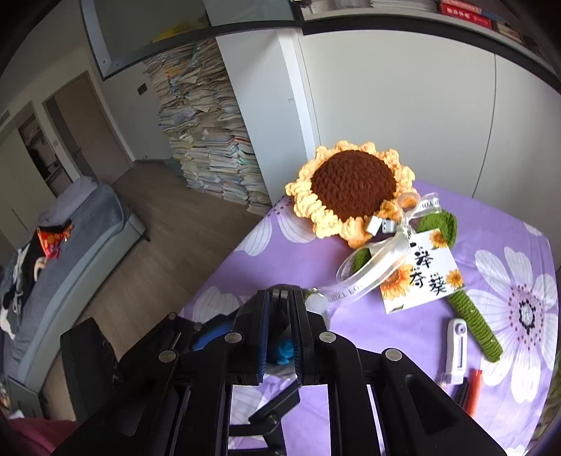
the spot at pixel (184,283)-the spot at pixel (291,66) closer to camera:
spot at pixel (291,66)
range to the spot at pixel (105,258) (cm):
102
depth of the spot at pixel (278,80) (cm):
48
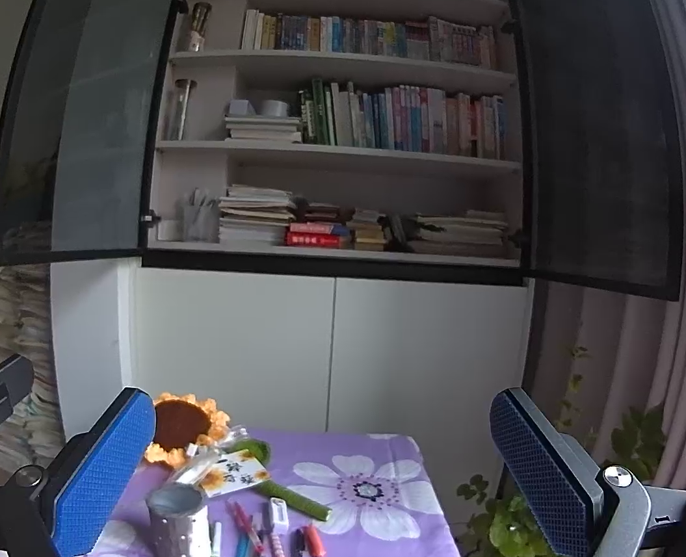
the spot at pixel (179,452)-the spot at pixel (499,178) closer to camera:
spot at pixel (179,452)
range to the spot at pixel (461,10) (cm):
102
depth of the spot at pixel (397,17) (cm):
110
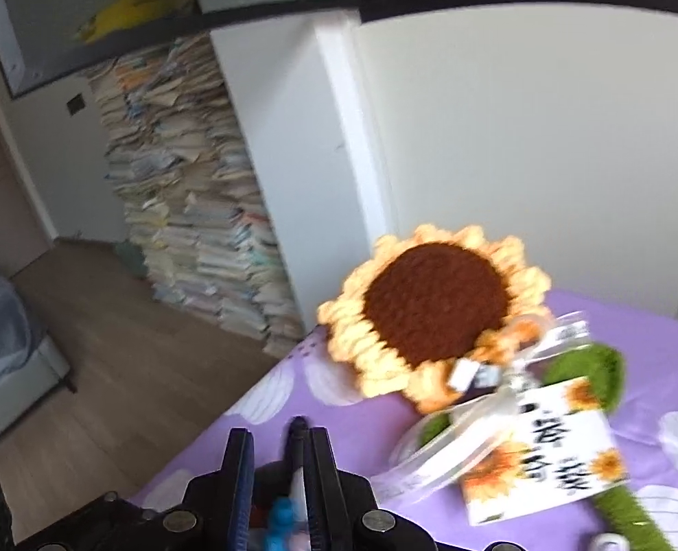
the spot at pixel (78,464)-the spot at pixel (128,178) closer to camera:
spot at pixel (78,464)
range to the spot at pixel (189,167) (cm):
108
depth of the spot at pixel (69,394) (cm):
124
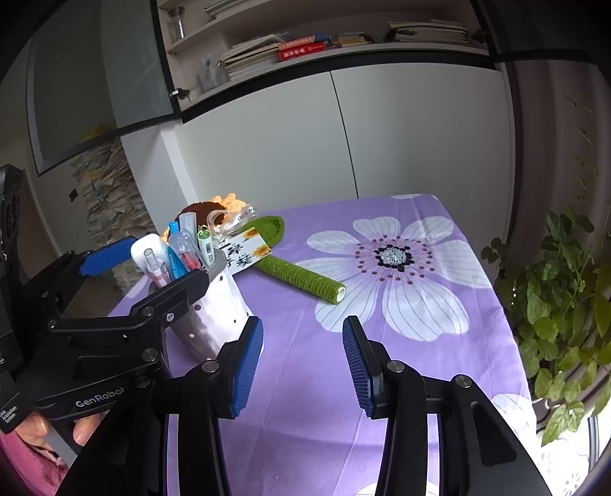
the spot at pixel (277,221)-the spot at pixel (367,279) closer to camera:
spot at pixel (367,279)
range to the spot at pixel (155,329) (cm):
9
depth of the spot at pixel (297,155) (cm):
62
